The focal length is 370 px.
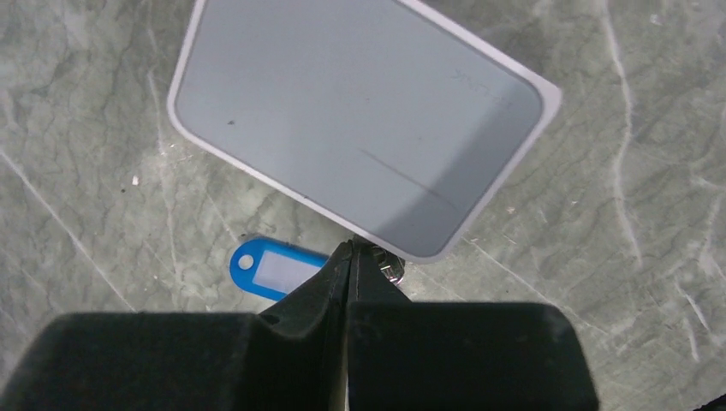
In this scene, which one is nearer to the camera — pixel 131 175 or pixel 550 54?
pixel 550 54

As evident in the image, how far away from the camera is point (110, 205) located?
0.530 ft

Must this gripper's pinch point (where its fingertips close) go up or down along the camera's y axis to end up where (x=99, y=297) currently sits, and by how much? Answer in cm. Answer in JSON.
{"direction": "down", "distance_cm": 2.8}

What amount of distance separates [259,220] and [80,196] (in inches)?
3.24

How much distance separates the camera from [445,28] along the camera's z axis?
3.89 inches

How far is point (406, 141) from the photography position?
0.111m

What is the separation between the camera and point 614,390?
167 mm

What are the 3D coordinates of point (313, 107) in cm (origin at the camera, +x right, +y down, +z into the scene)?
(-1.7, -2.9, 11.1)

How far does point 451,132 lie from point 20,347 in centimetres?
26.1

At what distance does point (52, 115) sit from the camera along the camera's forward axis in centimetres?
14.8

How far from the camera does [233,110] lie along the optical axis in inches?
4.51

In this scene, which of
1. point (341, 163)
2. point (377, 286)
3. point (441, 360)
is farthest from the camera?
point (341, 163)

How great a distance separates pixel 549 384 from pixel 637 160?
128 mm

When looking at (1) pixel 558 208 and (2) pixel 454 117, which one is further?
(1) pixel 558 208

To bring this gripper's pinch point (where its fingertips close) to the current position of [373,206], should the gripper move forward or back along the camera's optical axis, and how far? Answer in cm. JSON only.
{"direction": "back", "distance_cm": 2.8}

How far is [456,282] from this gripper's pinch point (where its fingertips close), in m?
0.045

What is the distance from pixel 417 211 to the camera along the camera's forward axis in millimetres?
120

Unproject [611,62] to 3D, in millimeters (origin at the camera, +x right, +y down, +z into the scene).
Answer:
(77, -45, 116)

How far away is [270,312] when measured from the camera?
0.078 metres

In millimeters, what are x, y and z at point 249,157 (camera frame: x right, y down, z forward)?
(-39, -15, 120)

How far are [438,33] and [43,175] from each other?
0.175 metres

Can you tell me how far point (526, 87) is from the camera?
10.2 centimetres

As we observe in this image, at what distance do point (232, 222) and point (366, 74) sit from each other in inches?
3.50

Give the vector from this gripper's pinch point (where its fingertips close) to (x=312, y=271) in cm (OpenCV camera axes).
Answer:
(-1.8, 1.0, 0.9)

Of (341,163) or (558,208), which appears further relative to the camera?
(558,208)

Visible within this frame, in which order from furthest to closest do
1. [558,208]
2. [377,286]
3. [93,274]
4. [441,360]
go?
[93,274] → [558,208] → [377,286] → [441,360]
